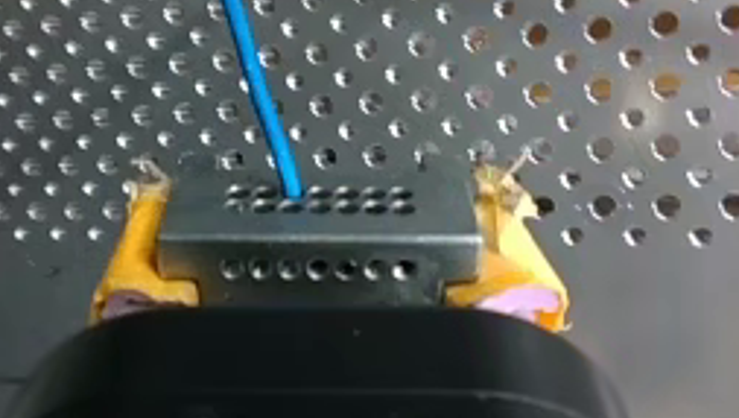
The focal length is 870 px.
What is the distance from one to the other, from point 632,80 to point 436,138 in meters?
0.068

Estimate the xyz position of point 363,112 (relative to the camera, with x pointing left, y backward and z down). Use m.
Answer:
(0.002, -0.321, -0.036)

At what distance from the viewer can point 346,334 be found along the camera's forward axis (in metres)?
0.086

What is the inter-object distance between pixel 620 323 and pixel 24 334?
0.854 ft

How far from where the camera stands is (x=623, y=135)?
29.4cm

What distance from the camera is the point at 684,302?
300mm

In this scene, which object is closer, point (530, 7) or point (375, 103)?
point (530, 7)

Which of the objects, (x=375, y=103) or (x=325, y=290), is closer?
(x=325, y=290)

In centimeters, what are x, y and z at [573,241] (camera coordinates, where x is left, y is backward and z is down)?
(-7.1, -30.9, 1.1)

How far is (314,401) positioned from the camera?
7.8 cm

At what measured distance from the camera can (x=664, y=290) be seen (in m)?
0.301

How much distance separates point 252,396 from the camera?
0.256 feet

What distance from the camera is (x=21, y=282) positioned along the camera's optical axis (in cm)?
39.1

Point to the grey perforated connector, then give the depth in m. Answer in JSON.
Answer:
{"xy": [316, 217], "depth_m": 0.116}

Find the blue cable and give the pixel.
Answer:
(240, 24)

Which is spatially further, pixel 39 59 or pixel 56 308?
pixel 56 308

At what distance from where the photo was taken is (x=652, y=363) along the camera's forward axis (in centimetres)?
30.7

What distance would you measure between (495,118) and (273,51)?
0.089m

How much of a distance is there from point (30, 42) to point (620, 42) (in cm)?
23.8
